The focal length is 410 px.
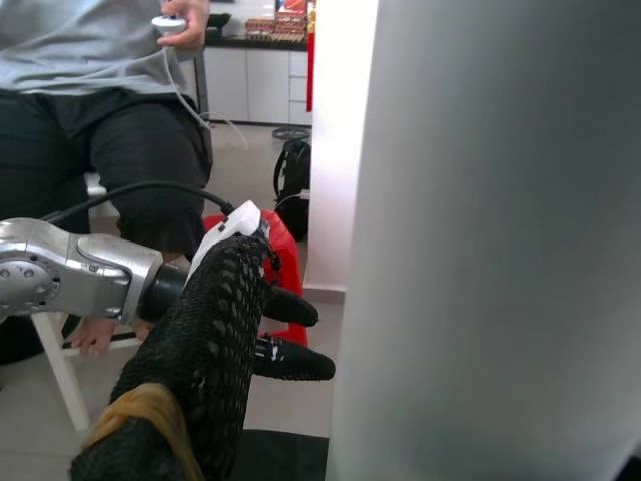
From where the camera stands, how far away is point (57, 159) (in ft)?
2.87

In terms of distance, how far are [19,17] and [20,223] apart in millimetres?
885

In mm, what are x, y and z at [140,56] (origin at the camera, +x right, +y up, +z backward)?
(-434, 432, -970)

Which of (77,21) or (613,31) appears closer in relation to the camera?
(613,31)

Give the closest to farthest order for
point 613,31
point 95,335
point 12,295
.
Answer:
point 613,31
point 12,295
point 95,335

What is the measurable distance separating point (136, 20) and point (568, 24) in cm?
110.2

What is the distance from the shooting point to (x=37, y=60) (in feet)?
2.96

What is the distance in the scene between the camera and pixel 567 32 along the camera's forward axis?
0.279 feet

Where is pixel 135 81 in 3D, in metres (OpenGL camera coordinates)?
(-0.427, 0.357, -0.930)

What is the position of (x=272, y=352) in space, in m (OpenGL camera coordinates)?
(-0.033, -0.078, -0.276)

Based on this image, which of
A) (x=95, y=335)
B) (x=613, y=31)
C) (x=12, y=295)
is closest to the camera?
(x=613, y=31)

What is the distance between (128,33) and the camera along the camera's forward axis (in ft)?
3.12

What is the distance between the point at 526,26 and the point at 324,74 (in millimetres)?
991

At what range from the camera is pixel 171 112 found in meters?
0.92

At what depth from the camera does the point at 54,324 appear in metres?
0.90

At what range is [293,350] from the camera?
287 mm

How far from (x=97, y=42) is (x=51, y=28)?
9.3cm

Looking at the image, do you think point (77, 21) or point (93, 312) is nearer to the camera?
point (93, 312)

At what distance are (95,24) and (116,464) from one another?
3.493 feet

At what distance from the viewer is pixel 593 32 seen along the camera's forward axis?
0.275 feet

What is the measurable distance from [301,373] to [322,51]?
885mm

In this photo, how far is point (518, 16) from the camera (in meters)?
0.10

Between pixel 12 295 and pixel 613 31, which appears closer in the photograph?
pixel 613 31
